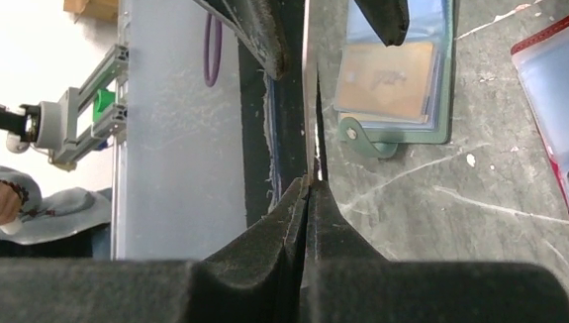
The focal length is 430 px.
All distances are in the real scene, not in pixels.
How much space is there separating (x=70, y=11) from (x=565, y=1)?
286.9 centimetres

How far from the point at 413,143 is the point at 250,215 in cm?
21.0

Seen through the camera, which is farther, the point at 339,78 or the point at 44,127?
the point at 44,127

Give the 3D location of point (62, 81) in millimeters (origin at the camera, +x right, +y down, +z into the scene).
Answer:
(-1249, -456, 2534)

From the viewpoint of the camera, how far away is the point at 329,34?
0.387 meters

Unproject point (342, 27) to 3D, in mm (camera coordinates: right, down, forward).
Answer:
(52, -119, 372)

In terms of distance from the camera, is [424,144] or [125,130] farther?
[125,130]

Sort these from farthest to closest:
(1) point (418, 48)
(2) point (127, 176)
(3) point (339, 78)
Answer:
(2) point (127, 176), (3) point (339, 78), (1) point (418, 48)

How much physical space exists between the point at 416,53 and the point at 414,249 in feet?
0.452

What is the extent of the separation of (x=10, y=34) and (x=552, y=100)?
2.871m

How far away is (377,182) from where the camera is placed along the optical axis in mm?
328

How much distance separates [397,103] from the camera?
1.005 ft

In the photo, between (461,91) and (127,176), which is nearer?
(461,91)

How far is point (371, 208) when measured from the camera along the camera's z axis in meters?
0.331

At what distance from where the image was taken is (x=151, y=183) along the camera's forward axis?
0.684 m

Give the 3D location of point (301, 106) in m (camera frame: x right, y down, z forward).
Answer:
(0.017, -0.053, 0.409)

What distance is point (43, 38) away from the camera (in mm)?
2544

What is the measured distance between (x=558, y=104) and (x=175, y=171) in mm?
502

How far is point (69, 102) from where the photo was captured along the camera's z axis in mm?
1010

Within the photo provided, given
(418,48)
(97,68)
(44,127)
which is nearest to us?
(418,48)

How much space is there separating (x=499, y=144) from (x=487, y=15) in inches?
3.36

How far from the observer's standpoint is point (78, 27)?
265.1cm

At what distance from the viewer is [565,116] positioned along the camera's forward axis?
20.9cm
